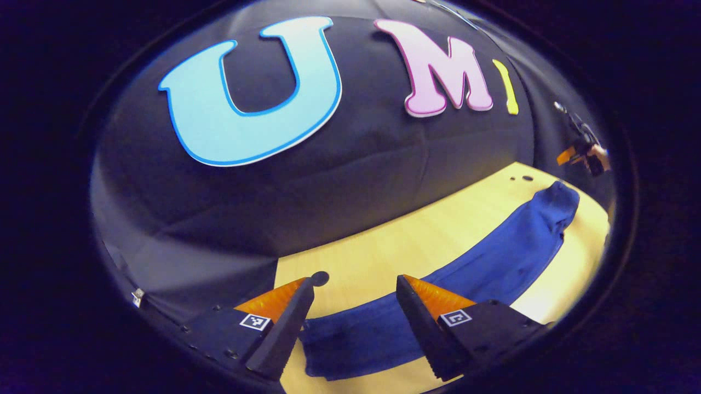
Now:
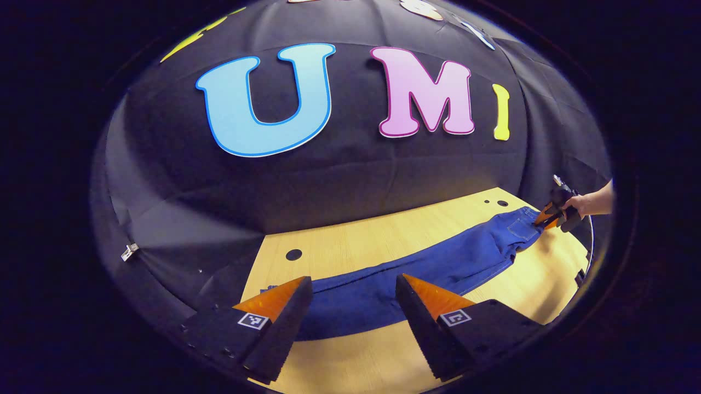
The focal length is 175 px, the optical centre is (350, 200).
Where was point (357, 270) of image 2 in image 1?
hidden
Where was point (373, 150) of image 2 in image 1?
[401, 133]
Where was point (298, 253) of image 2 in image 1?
[324, 275]
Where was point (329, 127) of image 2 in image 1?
[343, 108]
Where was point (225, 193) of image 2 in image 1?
[218, 218]
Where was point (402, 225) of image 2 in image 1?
[439, 220]
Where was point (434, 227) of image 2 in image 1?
[473, 217]
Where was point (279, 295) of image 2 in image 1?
on the gripper
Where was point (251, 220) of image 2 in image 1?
[258, 243]
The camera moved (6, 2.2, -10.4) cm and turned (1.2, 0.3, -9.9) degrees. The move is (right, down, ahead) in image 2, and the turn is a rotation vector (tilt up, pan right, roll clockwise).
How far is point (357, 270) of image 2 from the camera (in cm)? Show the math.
Same point in image 1: hidden, so can't triangulate
Depth by eye ≈ 40.6 cm
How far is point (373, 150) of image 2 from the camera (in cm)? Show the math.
Same point in image 1: (401, 133)
Lens distortion: too large to triangulate
Depth by eye ≈ 41.0 cm
